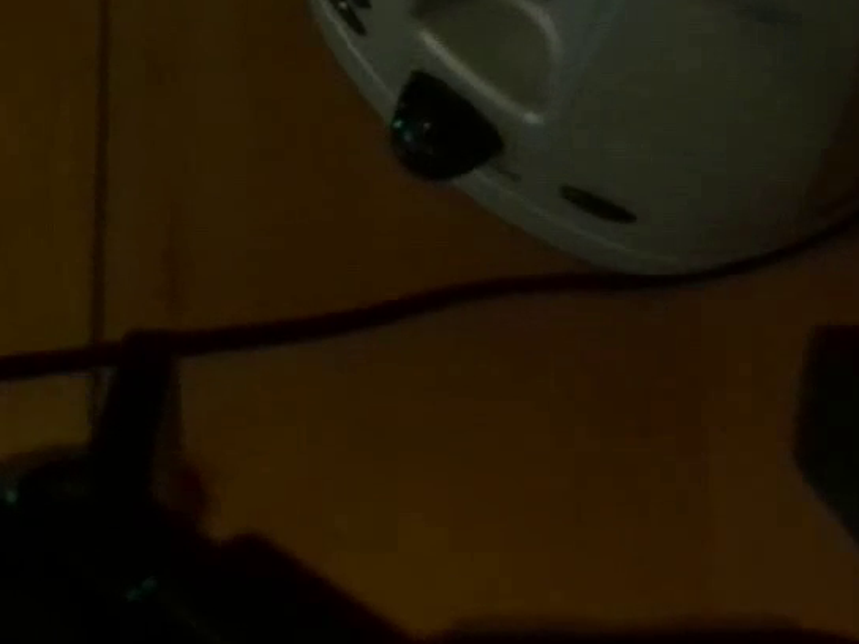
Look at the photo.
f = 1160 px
width of the black round knob @ (442, 134)	21 millimeters
